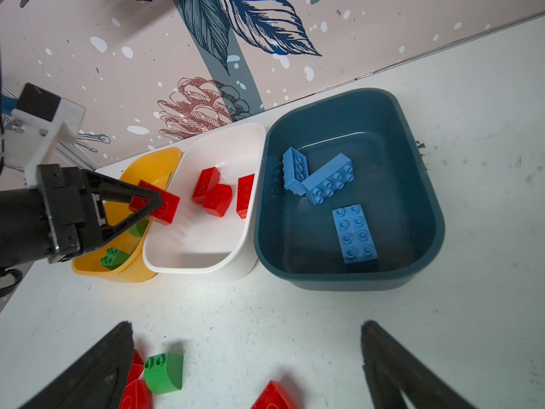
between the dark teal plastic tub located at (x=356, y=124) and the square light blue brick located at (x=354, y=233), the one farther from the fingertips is the dark teal plastic tub.
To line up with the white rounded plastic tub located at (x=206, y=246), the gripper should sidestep left.
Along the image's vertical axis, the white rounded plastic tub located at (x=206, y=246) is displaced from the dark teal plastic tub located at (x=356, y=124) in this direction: down.
